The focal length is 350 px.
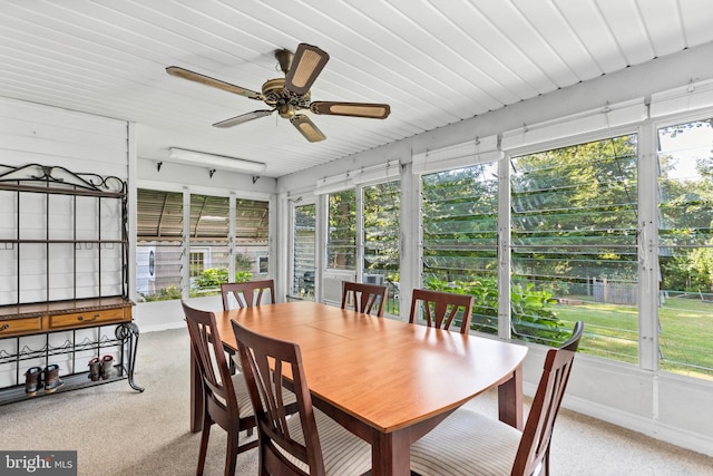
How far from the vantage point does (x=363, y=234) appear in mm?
4695

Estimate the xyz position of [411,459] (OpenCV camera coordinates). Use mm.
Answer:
(214, 860, 1365)

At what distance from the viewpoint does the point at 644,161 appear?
97.6 inches

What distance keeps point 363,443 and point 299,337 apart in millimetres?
724

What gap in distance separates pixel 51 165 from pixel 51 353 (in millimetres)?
1679

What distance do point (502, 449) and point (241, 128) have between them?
3594 mm

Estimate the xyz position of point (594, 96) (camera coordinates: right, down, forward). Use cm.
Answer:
(181, -107, 267)

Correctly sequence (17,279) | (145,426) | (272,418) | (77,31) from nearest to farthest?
(272,418) < (77,31) < (145,426) < (17,279)

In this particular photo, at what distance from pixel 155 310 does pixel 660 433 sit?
572 cm

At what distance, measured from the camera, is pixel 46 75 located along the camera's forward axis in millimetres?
2592

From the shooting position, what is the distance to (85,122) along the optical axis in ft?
10.9

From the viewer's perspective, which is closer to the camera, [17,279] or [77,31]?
[77,31]

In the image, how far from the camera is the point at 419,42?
2.19 m

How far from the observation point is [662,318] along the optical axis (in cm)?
241

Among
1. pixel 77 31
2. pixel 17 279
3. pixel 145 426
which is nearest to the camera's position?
pixel 77 31

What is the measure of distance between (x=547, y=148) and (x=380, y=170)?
6.20 ft

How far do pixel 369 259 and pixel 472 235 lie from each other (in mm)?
1543

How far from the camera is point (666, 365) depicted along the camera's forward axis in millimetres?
2369

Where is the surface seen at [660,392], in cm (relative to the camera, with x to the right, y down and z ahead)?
(204, 104, 237)

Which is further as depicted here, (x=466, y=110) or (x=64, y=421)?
(x=466, y=110)

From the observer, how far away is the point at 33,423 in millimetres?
2535

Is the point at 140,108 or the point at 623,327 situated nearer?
the point at 623,327

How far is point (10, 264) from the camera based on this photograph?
3025 mm
